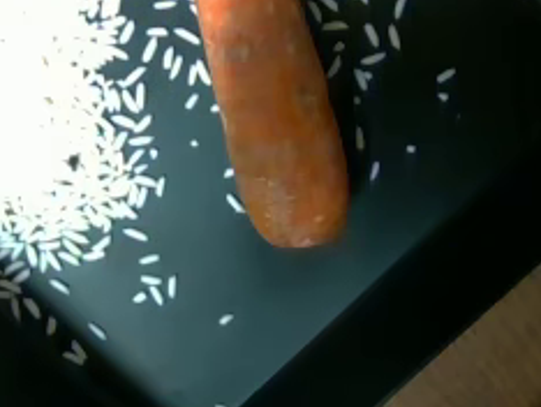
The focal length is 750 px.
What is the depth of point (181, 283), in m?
0.212
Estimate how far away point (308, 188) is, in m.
0.184
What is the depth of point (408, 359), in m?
0.184
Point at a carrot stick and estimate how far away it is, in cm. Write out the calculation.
Pixel: (285, 151)
Edge pixels: (202, 33), (298, 9)
Apparent size = √((298 − 202)² + (33 − 9)²) = 99 px
Real size ≈ 2.4 cm
Distance from the camera = focal length × real size / apparent size = 750 × 2.4 / 99 = 18.2 cm
